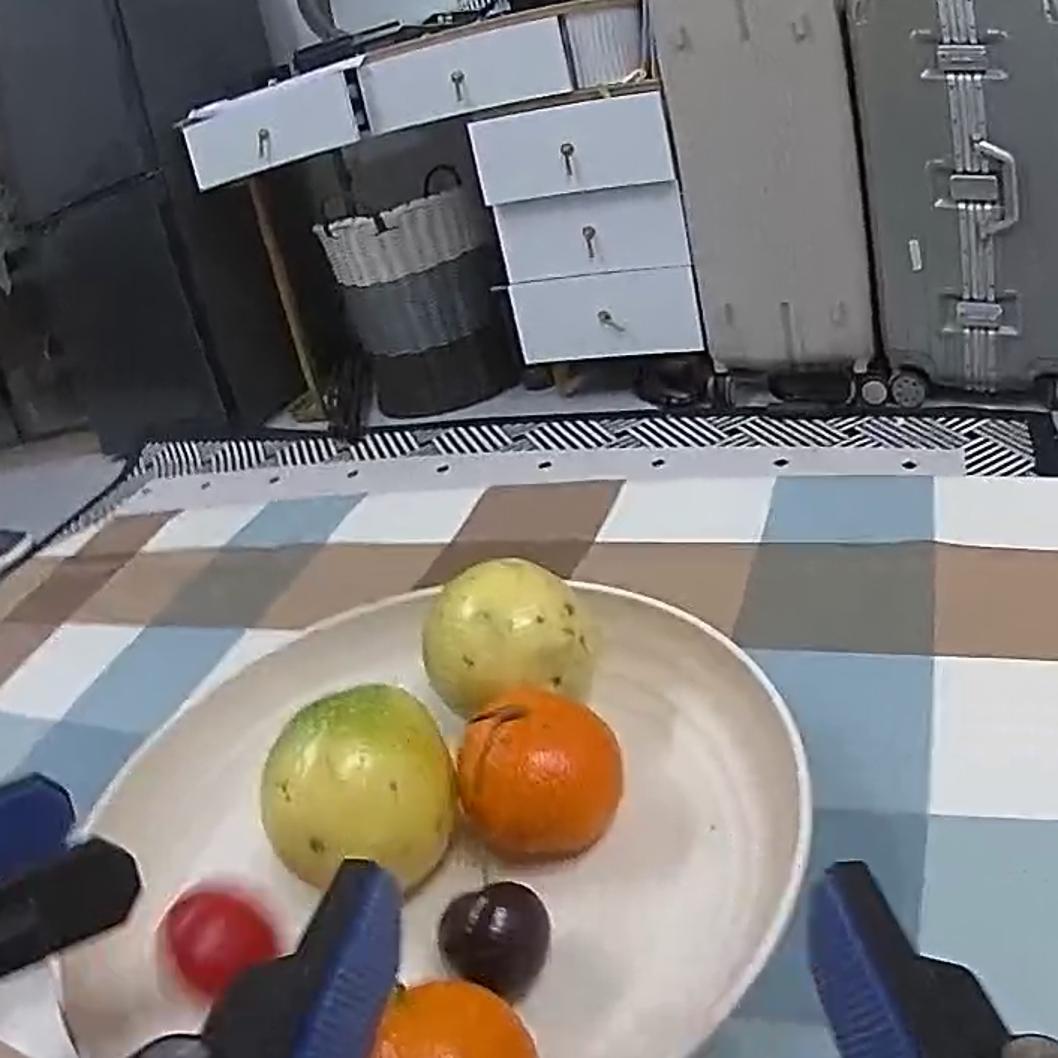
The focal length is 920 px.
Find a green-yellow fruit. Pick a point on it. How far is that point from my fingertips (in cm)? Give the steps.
Where the fingertips would meet: at (612, 913), depth ≈ 12.9 cm
Green-yellow fruit: at (355, 781), depth ≈ 21.4 cm
Ahead = object depth - fingertip depth = 21.4 - 12.9 = 8.5 cm
Right of the fingertips ≈ -6.1 cm
Down from the fingertips ≈ -0.7 cm
Distance = √(ahead² + right² + down²) = √(8.5² + (-6.1)² + (-0.7)²) = 10.5 cm
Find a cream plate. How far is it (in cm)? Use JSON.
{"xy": [673, 916], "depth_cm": 22.1}
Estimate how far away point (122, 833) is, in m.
0.247
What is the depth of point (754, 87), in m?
1.286
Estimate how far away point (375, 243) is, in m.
1.670
